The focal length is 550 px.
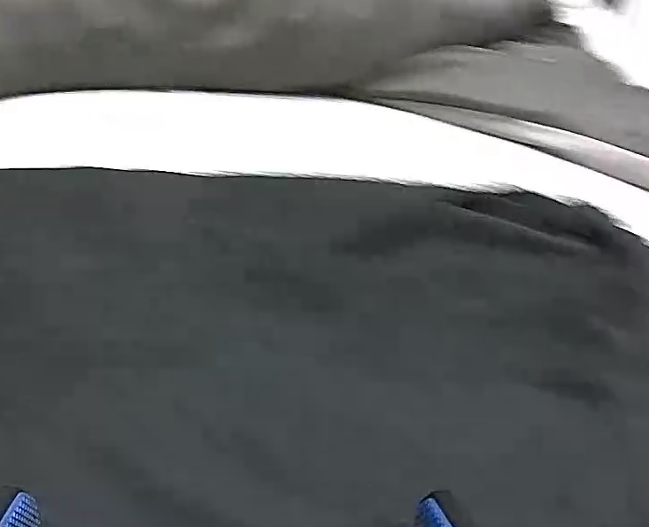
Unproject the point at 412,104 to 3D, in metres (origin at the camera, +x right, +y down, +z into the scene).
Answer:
(0.104, -0.180, 0.592)

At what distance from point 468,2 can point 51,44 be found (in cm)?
49.8

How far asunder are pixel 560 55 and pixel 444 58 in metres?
0.218

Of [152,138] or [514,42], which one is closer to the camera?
[152,138]

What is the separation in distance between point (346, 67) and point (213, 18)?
0.157 metres

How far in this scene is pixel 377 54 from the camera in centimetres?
58.6

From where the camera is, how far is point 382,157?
0.533 m

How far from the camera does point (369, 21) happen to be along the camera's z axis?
56.4 centimetres

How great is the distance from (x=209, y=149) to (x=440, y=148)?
24.1 centimetres

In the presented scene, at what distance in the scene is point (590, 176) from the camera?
56.0cm

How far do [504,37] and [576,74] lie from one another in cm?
11.0

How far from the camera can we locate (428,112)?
0.592m

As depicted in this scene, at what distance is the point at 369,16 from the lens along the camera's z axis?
1.846 ft

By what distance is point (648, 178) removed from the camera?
21.78 inches

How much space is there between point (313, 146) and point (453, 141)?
0.159 metres

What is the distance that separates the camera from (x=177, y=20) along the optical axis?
1.612 feet

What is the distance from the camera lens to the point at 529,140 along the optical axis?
1.873 ft

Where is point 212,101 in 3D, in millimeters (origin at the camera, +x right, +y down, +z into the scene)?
(-116, -180, 565)

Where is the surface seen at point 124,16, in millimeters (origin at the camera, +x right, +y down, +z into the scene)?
(-185, -256, 476)
